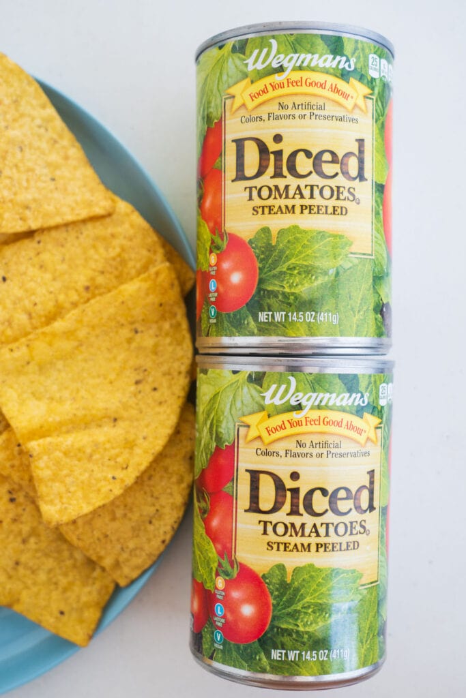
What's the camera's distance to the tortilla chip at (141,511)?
42.6cm

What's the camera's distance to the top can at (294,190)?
36.0cm

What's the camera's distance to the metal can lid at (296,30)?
35.9cm

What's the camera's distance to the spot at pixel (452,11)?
45.2cm

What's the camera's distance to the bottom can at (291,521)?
36.4cm

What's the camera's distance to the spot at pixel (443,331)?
45.5cm

